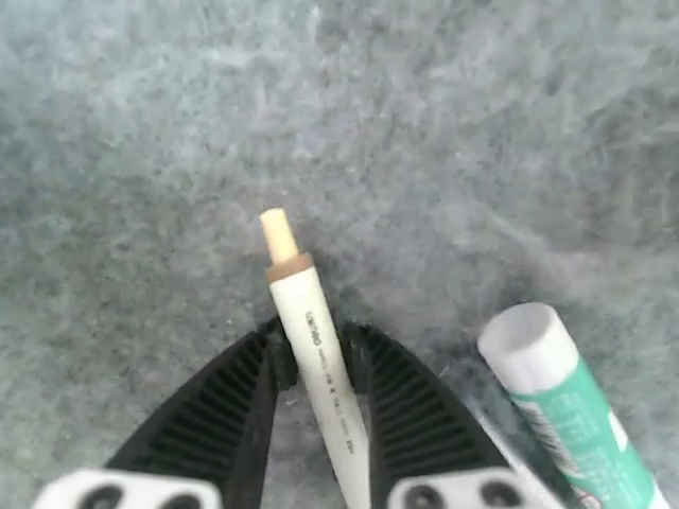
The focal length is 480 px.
1. Please tell me the depth of the surface at (49, 229) as seen from the camera. Tell me briefly.
About 10.7 cm from the camera.
2. What's the z-distance of the surface at (257, 444) from the camera? Answer in a sentence.
The depth is 9.5 cm.
3. Need the closer of the surface at (174, 17) and the surface at (502, 288) to the camera. Answer in a sentence.
I'd say the surface at (174, 17).
4. how far away is the surface at (245, 30) from the camera in this shot
Tell me briefly.
Roughly 9.8 cm from the viewpoint.
